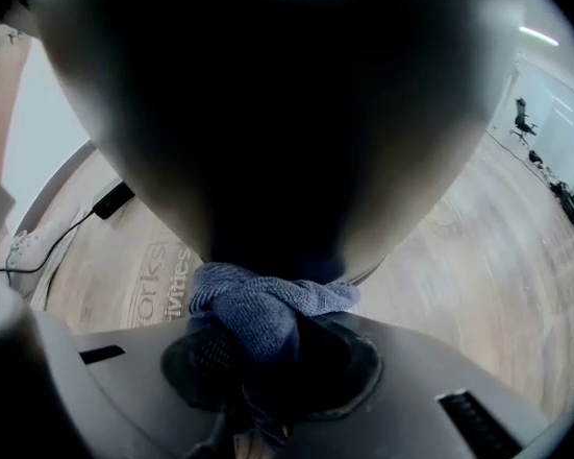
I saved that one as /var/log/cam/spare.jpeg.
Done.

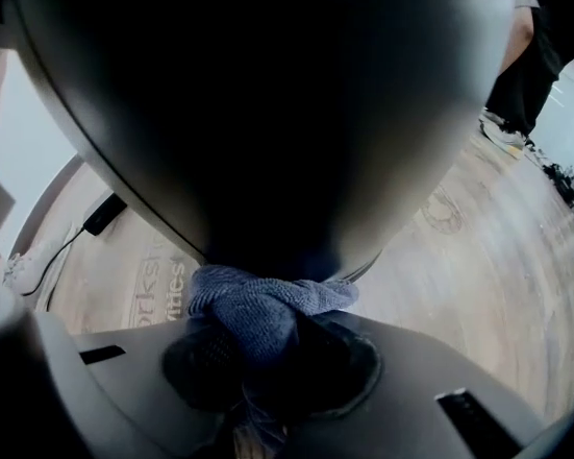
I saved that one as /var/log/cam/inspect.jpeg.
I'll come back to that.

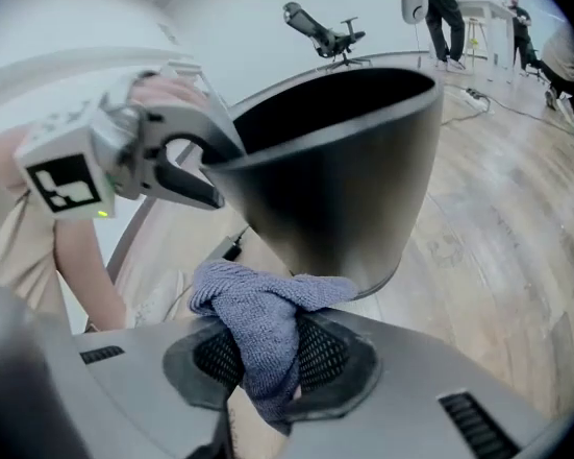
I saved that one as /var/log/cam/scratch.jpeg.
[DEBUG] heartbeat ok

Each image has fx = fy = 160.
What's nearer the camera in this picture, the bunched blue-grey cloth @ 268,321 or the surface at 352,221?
The bunched blue-grey cloth @ 268,321.

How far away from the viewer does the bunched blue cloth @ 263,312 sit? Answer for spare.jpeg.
7.4 centimeters.

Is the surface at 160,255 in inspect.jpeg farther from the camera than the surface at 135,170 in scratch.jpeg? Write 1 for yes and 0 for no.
1

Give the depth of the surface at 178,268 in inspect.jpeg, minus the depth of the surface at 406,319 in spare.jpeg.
3.1 centimeters.

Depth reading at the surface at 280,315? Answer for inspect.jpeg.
7.2 centimeters.

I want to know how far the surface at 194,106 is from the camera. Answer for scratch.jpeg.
8.3 centimeters.

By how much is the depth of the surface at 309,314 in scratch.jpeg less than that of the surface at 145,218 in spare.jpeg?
8.5 centimeters.

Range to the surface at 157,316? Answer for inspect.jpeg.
10.5 centimeters.

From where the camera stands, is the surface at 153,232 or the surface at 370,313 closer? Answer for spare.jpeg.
The surface at 370,313.

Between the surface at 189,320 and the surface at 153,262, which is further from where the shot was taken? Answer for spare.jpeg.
The surface at 153,262.

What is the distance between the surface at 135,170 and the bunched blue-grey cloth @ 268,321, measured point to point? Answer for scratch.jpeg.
16.3 centimeters.

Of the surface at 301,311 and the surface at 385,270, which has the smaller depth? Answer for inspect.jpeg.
The surface at 301,311.

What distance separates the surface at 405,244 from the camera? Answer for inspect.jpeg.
12.9 centimeters.

